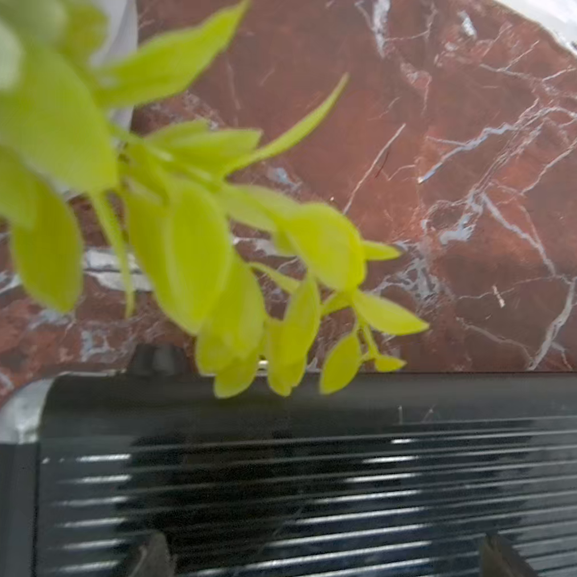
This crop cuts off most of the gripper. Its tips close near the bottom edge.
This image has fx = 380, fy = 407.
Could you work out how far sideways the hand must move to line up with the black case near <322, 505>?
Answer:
left 7 millimeters
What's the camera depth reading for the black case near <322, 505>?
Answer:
113 millimeters
